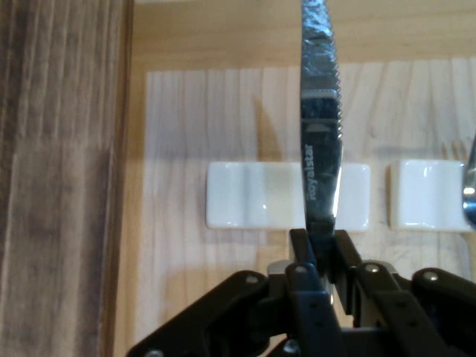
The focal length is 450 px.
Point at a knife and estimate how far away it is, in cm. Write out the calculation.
Position in the image: (321, 143)
Endpoints: (300, 130), (340, 129)
Span in pixels = √((340 - 300)² + (130 - 129)²) = 40 px
True span ≈ 1.4 cm
Distance from the camera = focal length · true span / span in pixels = 450 · 1.4 / 40 = 15.8 cm
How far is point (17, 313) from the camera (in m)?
0.20
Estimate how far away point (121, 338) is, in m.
0.30
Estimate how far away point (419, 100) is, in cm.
30.4
